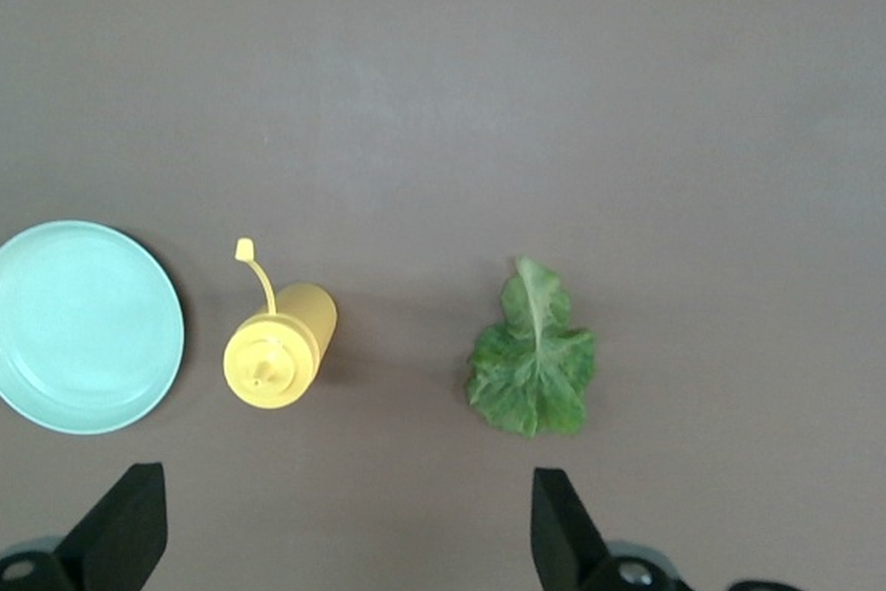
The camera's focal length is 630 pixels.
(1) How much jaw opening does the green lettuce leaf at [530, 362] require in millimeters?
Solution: Roughly 107 mm
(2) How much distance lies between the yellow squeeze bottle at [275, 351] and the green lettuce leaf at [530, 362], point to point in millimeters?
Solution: Roughly 251 mm
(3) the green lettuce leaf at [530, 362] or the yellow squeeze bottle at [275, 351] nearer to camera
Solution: The yellow squeeze bottle
